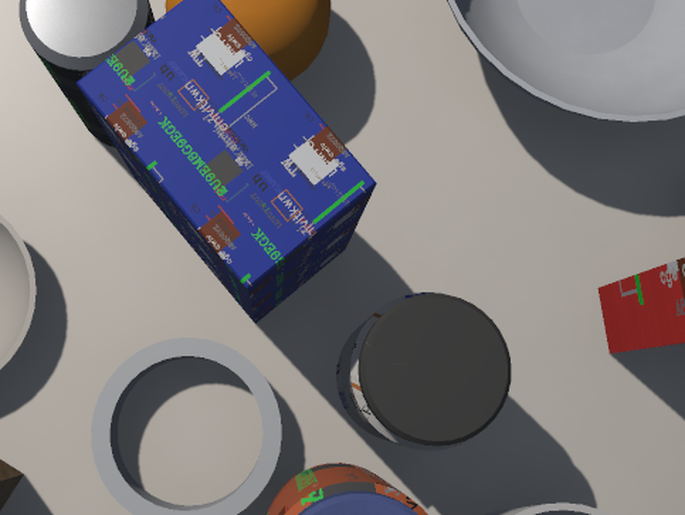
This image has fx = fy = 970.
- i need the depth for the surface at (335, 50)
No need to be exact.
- 540 mm
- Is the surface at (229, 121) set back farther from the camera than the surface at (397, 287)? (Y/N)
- N
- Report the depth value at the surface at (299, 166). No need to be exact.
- 364 mm
